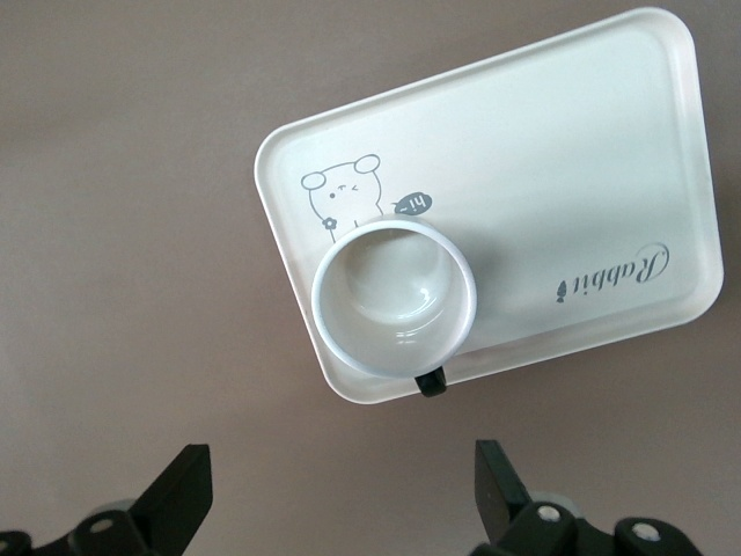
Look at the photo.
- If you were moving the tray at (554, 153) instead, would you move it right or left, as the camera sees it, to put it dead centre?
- Left
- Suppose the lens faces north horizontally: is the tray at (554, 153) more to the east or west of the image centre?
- East
